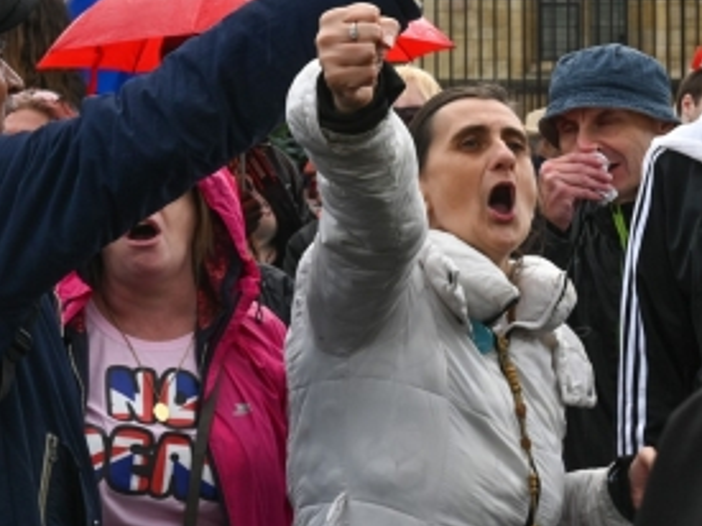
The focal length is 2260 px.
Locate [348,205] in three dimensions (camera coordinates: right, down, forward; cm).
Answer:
(0, -9, 346)

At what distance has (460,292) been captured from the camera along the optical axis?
150 inches

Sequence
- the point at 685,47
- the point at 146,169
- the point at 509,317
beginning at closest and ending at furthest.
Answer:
1. the point at 146,169
2. the point at 509,317
3. the point at 685,47

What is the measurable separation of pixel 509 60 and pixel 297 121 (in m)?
22.8

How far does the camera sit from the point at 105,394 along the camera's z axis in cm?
433

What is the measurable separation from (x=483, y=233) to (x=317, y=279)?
19.7 inches

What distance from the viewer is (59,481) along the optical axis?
3435 mm

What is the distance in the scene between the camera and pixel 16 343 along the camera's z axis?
335cm

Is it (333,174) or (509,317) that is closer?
(333,174)

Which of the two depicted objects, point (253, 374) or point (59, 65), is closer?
point (253, 374)

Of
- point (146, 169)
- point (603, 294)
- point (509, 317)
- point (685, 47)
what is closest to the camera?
point (146, 169)

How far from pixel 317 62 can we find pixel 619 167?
266 cm

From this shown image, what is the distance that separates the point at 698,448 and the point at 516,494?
2136mm

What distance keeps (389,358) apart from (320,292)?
168mm

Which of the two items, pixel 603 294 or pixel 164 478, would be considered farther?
pixel 603 294

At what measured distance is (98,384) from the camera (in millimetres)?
4332

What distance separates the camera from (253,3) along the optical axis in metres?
3.18

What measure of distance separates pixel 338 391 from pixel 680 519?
2135 millimetres

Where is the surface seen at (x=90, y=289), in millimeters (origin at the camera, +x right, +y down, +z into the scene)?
(-513, 53, 4474)

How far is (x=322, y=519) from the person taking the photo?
378cm

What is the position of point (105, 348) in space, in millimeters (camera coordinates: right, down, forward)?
(-474, 166, 4390)

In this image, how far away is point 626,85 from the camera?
5.87 m

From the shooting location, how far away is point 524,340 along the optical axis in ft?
13.4
